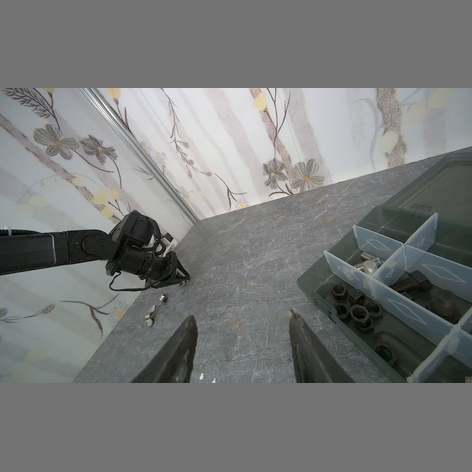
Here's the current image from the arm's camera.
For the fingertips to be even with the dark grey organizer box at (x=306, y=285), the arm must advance 15 centimeters.
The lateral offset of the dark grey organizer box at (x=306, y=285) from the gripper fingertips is 11 centimeters right.
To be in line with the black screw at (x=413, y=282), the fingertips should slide 22 centimeters right.
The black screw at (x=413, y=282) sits 21 centimeters from the camera.
